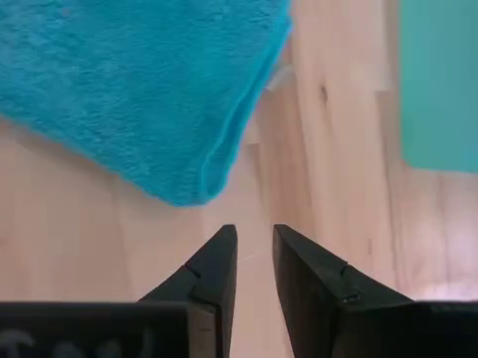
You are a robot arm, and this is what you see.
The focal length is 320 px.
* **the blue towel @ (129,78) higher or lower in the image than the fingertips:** Higher.
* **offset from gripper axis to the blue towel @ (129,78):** Left: 0.056 m, up: 0.048 m.
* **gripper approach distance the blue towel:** 0.068 m.
